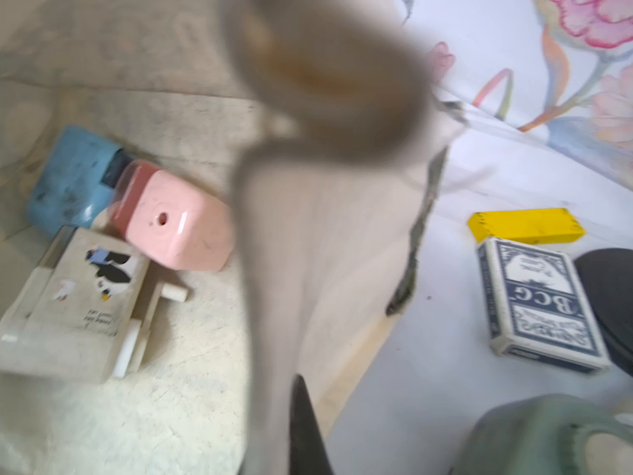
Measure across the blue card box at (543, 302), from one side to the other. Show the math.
True size ≈ 8.8 cm
Edges: (535, 246), (553, 364)
Size in the image = √((553 − 535)² + (364 − 246)²) = 119 px
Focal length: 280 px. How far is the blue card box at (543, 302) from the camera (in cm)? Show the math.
Distance = focal length × true size ÷ size in the image = 280 × 8.8 ÷ 119 = 20.7 cm
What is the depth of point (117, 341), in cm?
16.8
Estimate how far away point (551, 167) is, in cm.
31.8
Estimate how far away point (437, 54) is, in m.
0.438
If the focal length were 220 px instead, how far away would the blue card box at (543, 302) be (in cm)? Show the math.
Distance = focal length × true size ÷ size in the image = 220 × 8.8 ÷ 119 = 16.3 cm
